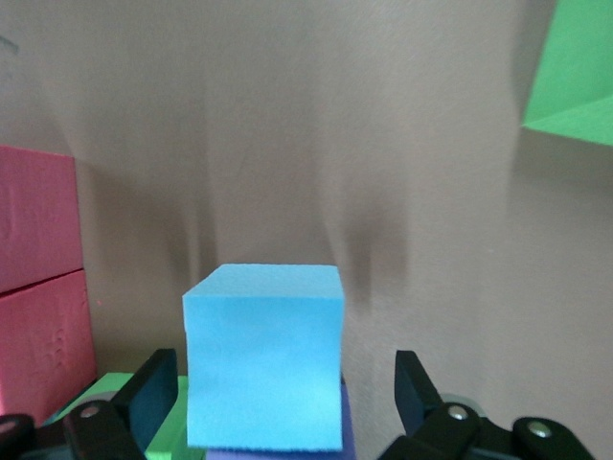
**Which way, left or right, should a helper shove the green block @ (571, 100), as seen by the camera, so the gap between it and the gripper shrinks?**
left

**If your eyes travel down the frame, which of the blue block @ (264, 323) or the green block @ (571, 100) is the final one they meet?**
the blue block

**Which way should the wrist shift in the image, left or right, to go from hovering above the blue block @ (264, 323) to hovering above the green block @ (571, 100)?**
right

